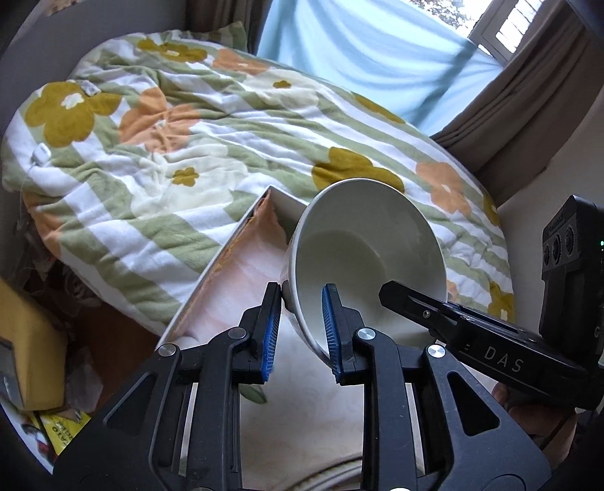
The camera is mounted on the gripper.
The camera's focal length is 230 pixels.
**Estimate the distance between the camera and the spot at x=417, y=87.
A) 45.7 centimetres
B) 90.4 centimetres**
B) 90.4 centimetres

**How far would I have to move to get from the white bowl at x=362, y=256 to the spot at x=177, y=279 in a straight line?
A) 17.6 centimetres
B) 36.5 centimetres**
B) 36.5 centimetres

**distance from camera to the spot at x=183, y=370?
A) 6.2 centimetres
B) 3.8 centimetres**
A) 6.2 centimetres

